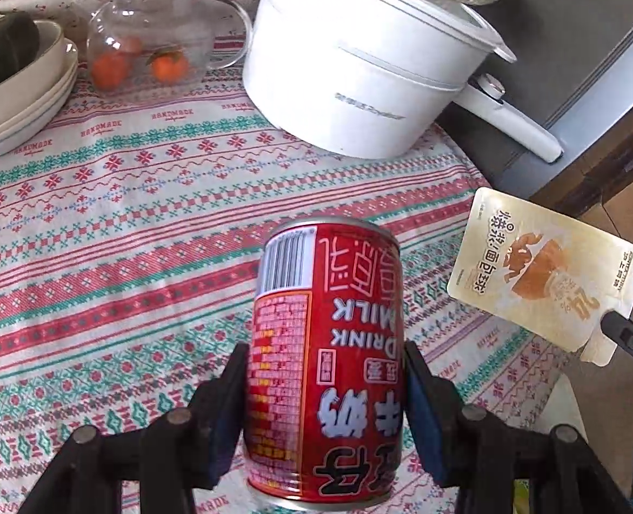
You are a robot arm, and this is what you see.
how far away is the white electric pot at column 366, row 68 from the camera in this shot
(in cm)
Around 24.7 centimeters.

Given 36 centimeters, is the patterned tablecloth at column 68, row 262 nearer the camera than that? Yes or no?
yes

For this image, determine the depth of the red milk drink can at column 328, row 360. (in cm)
Its depth is about 8.9 centimeters.

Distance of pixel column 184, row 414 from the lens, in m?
Approximately 0.076 meters.

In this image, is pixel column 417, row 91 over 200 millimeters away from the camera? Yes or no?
yes

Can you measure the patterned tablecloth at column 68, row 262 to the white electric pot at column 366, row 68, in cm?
The distance is about 28.1 centimeters.

